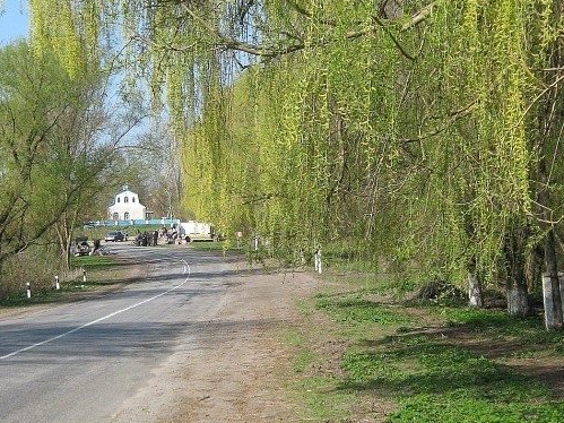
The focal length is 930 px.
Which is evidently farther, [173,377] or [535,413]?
[173,377]

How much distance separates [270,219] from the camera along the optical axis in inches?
428

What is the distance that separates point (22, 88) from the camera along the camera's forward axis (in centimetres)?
3946

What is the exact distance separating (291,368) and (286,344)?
3707 millimetres

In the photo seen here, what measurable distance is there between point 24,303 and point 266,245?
87.2 feet

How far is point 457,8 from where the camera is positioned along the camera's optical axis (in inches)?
270

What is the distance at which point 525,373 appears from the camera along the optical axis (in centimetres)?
1283

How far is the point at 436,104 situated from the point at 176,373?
7268mm

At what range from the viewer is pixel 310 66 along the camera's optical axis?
24.6 feet

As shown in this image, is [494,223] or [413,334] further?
[413,334]

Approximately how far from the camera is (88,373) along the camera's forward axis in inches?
550

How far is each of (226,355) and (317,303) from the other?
12066mm

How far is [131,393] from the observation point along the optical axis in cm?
1197

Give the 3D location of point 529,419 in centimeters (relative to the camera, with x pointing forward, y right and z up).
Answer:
(903, 238, -200)

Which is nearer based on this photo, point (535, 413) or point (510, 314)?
point (535, 413)

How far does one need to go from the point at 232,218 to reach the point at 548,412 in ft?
14.5

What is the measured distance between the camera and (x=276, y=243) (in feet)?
38.5

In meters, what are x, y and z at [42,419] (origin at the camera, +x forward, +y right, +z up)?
(10.01, -2.59, -2.24)

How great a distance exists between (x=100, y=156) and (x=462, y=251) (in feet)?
120

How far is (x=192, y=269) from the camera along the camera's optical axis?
2258 inches

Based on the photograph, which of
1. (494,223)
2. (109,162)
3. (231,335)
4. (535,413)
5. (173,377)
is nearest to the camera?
(494,223)

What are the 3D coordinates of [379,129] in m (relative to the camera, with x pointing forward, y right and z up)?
(7.65, 0.79, 0.67)

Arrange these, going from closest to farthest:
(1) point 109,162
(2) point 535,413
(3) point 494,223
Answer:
(3) point 494,223 → (2) point 535,413 → (1) point 109,162
